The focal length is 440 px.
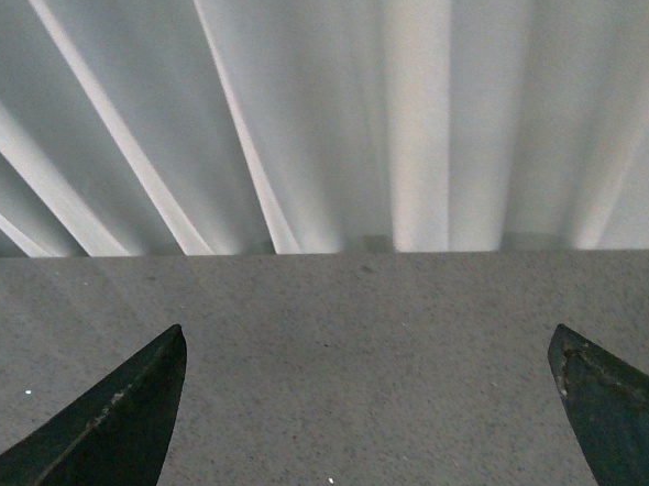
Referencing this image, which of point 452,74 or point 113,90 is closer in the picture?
point 452,74

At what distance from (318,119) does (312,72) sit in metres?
0.047

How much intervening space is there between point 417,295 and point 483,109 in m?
0.208

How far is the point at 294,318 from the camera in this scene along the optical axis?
499mm

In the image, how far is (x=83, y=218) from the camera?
1.901 feet

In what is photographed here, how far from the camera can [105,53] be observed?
0.384 metres

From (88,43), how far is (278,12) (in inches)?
6.56

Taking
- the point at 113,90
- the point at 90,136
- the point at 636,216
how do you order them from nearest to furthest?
the point at 113,90 < the point at 636,216 < the point at 90,136

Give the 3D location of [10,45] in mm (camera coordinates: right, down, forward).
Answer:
(-305, -192, 423)

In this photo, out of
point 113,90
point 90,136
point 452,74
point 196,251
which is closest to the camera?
point 452,74

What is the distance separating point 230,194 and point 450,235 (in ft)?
0.885

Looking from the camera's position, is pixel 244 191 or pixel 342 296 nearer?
pixel 342 296

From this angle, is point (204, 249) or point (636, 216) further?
point (204, 249)

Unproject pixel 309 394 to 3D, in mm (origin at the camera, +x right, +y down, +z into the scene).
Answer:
(-14, 146, 422)

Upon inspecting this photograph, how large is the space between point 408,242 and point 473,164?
13.6 centimetres

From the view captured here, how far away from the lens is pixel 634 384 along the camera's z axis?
0.078 metres

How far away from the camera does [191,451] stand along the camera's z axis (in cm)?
40.0

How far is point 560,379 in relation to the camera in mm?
95

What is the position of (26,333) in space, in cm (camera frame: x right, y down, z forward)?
(-39.1, 11.9, 56.8)

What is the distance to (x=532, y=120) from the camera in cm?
40.0

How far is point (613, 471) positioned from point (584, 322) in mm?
397

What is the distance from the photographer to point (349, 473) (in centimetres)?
35.9

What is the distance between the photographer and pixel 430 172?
0.435m
